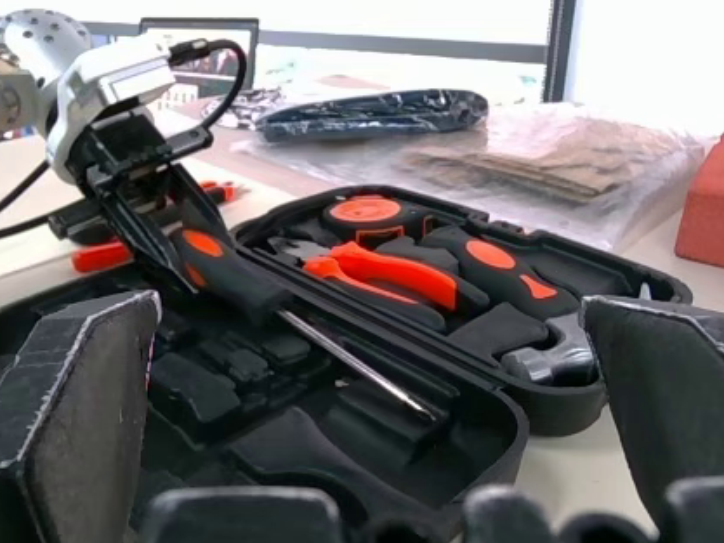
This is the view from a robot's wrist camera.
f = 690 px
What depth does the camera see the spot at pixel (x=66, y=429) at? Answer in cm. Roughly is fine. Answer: approx. 6 cm
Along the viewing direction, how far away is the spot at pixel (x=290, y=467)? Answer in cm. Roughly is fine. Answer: approx. 24 cm
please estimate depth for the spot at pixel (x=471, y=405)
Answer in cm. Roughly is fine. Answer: approx. 28 cm
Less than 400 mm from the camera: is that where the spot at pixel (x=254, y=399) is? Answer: yes
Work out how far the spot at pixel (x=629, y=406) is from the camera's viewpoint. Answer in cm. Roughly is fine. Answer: approx. 9 cm
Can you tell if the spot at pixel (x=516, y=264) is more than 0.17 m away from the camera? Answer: yes
